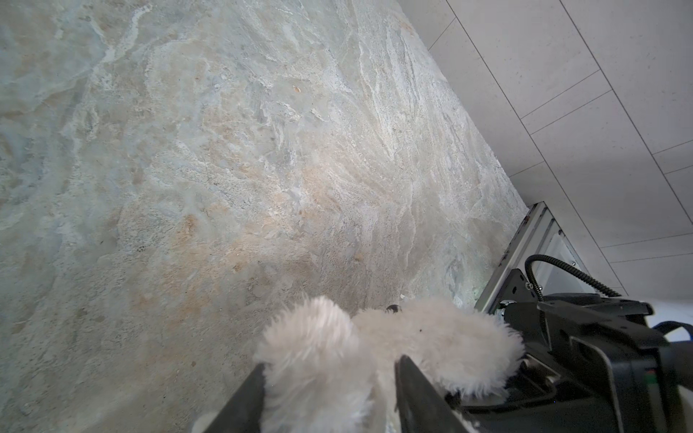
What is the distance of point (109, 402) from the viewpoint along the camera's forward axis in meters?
0.189

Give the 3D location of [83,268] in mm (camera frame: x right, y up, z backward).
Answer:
(-209, -29, -201)

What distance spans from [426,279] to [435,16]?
0.527m

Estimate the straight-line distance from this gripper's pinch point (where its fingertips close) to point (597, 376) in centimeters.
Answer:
13.1

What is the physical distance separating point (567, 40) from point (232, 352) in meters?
0.669

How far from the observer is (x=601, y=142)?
17.57 inches

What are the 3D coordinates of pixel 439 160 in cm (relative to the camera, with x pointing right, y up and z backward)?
(18.9, 11.8, -43.5)

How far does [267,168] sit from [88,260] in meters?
0.179

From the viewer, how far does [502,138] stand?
54.6cm

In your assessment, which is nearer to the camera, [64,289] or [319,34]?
[64,289]

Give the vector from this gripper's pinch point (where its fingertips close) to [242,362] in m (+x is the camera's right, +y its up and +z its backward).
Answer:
(-0.088, -0.067, -0.139)

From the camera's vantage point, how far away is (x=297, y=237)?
287mm

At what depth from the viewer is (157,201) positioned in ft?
0.772

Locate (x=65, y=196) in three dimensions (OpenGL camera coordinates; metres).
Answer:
(-0.231, 0.028, -0.207)

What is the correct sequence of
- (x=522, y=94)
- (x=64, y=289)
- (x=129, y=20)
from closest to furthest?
1. (x=64, y=289)
2. (x=129, y=20)
3. (x=522, y=94)

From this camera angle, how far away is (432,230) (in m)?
0.385

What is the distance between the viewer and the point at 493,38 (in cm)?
47.4

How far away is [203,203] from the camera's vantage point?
0.826 feet

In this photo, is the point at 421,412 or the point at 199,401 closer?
the point at 421,412

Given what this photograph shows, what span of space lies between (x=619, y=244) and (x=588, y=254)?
0.055 meters

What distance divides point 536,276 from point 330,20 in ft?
1.874

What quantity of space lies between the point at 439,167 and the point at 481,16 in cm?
30.4

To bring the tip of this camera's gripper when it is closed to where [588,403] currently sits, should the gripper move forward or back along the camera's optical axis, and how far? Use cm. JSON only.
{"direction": "forward", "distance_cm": 2.0}

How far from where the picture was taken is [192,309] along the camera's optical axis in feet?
0.742

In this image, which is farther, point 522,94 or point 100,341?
point 522,94

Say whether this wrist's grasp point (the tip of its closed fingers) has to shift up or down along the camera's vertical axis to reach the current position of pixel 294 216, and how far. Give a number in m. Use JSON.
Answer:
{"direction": "up", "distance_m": 0.066}

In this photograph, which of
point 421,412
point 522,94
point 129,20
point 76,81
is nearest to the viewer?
point 421,412
